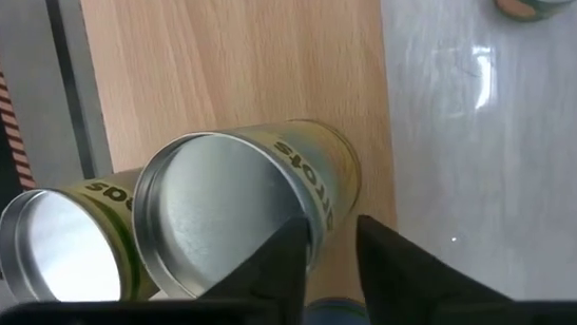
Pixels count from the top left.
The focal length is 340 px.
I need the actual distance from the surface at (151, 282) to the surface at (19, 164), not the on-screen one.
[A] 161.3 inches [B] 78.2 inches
[B]

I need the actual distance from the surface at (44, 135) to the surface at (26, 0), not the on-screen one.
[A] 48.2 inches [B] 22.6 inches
[B]

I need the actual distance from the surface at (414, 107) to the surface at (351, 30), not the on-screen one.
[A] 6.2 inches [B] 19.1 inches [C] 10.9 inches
[A]

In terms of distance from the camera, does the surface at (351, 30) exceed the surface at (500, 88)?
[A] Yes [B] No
[B]

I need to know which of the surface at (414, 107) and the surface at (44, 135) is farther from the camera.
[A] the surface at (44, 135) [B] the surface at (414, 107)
[A]

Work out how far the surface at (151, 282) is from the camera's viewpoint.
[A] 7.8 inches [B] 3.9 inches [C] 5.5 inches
[C]

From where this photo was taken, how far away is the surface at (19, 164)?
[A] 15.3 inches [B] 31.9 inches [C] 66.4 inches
[C]

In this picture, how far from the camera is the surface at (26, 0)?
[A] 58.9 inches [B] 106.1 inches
[A]

